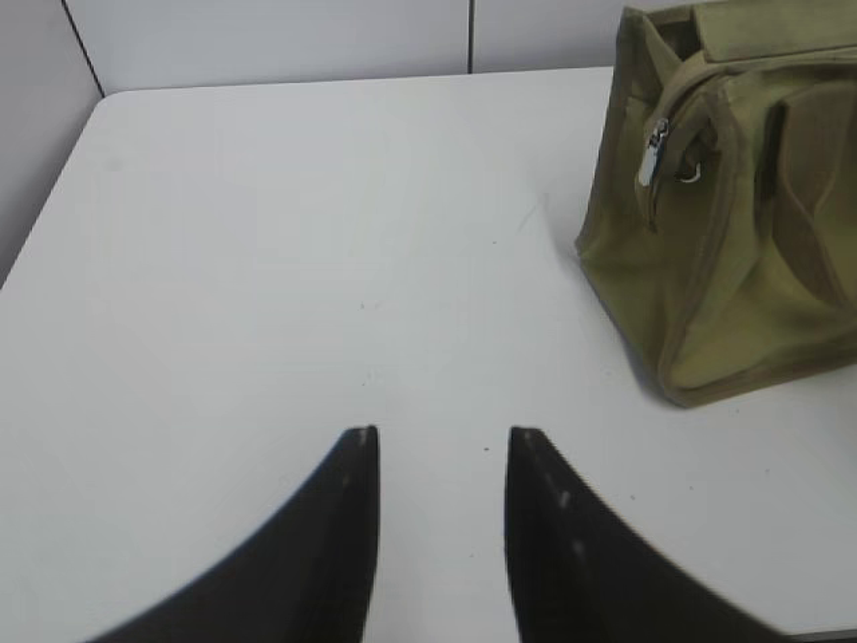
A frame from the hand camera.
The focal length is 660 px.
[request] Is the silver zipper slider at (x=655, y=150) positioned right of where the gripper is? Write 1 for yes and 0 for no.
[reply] 1
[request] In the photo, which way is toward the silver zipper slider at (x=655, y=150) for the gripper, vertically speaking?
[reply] Up
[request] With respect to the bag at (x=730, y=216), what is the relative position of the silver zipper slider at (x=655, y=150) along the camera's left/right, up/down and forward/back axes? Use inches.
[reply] Left: 1.0in / up: 1.6in / forward: 1.3in
